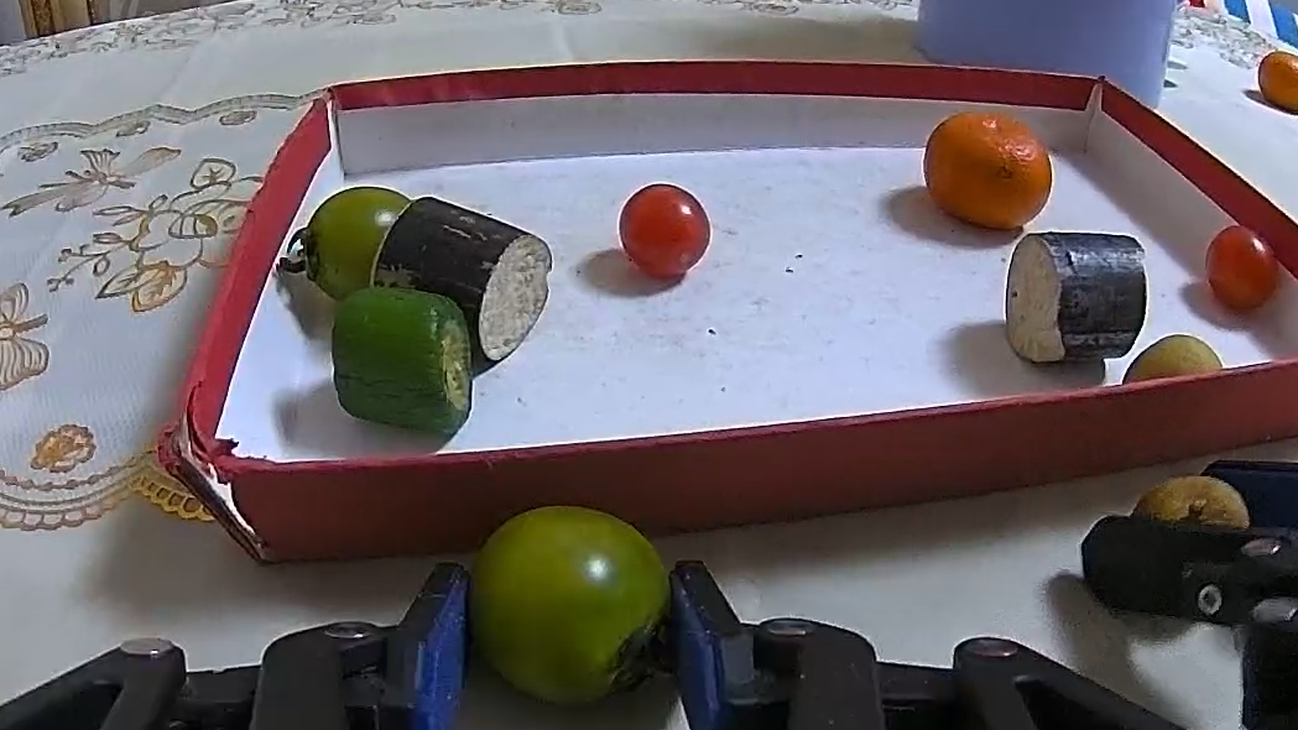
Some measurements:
Input: Tap the green tomato at pixel 354,241 on its left side, camera view. Does the green tomato at pixel 354,241 end up closer or farther, relative to the mandarin at pixel 988,167?
A: closer
B: farther
Output: A
Input: From the camera's view, which way should the red cherry tomato at pixel 666,231 be slid if it is meant to get closer to the green tomato at pixel 354,241 sideways: right or left?
A: right
B: left
Output: B
Input: To bring the red cherry tomato at pixel 666,231 horizontally closer to the mandarin at pixel 988,167, is moving it leftward in the image the wrong way?
A: yes
B: no
Output: A
